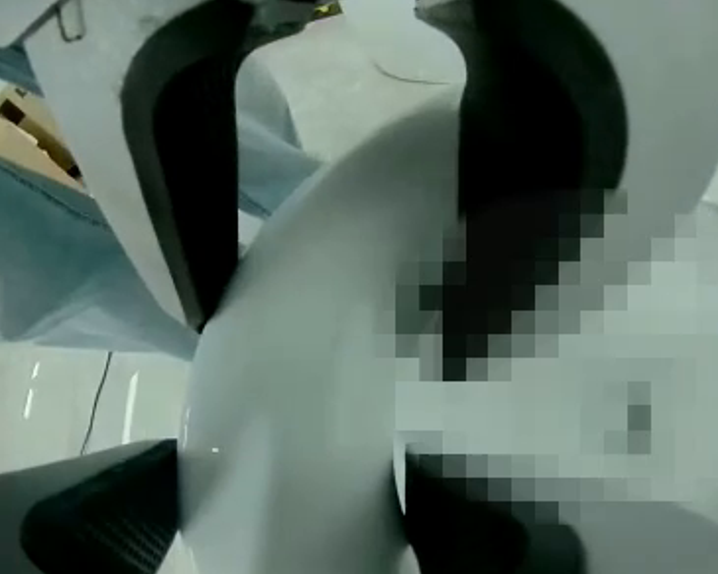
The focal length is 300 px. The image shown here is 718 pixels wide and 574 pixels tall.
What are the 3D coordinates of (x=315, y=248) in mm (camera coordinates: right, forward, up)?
(-12, 84, 11)

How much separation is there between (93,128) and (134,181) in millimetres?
15

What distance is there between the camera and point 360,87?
2.564ft

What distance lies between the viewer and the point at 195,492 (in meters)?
0.06

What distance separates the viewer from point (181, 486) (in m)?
0.06

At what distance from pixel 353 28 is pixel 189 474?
1.34 metres

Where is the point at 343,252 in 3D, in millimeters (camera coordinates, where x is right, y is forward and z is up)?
(-4, 85, 10)

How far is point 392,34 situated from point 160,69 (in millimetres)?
1186

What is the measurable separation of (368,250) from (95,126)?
0.248ft

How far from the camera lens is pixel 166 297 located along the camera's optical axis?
8.0 centimetres

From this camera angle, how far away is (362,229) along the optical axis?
8.7cm

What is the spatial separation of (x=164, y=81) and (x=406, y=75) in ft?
3.09

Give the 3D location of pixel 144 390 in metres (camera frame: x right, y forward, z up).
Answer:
(-0.461, 0.520, -0.229)

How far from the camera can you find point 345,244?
0.281 ft

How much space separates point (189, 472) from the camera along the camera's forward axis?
6.4 centimetres

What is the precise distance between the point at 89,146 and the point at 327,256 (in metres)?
0.07

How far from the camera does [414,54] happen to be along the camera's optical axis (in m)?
0.81

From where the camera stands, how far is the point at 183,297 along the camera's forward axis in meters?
0.08
